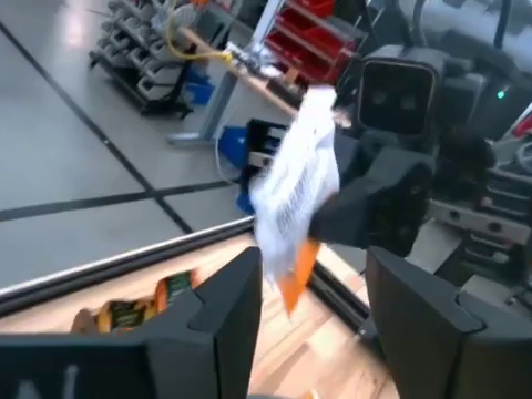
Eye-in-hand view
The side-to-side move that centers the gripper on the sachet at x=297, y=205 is 5 millimeters to the left.
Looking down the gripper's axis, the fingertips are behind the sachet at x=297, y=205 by 25 millimeters.
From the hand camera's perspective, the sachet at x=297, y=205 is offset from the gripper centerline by 10 millimeters up.
